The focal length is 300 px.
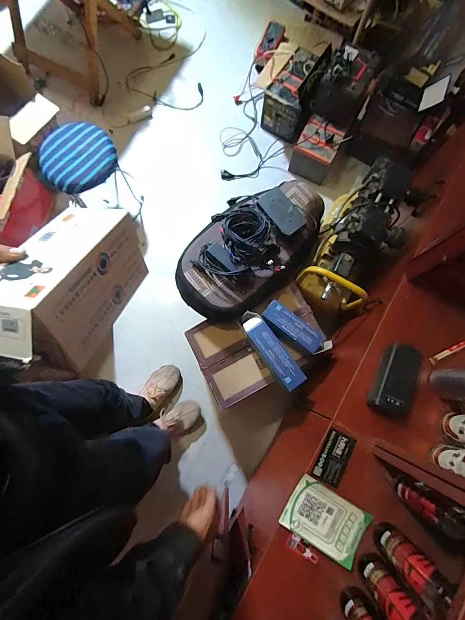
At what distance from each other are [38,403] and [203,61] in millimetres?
1816

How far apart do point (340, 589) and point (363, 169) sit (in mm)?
1591

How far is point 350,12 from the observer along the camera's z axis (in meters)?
1.424

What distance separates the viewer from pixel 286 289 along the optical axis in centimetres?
108.2

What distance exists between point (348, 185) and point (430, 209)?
628 mm

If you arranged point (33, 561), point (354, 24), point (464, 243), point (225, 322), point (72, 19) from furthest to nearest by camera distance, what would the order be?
point (72, 19) → point (354, 24) → point (225, 322) → point (464, 243) → point (33, 561)

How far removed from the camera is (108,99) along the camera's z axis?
1531 millimetres

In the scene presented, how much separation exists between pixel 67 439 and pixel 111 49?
1851 millimetres

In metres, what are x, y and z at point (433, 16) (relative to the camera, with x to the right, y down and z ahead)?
(0.819, -1.198, 1.236)

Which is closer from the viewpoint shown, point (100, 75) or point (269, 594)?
point (269, 594)

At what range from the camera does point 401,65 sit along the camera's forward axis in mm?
1208

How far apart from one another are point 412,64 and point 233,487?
1.823m

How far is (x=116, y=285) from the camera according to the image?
48.6 cm

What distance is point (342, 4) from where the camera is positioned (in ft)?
4.662

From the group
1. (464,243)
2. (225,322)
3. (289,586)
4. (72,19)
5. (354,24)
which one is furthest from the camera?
(72,19)

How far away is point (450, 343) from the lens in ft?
2.452

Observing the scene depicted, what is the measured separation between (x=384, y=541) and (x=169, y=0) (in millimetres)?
2467

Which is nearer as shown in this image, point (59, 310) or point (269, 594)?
point (59, 310)

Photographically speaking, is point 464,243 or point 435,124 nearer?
point 464,243

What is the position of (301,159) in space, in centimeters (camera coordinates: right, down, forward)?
(31.2, -68.2, 137.2)

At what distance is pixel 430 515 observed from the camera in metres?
0.575

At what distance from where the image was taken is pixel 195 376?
1.333 m

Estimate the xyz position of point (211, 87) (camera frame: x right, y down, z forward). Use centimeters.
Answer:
(-11.1, -114.7, 156.6)
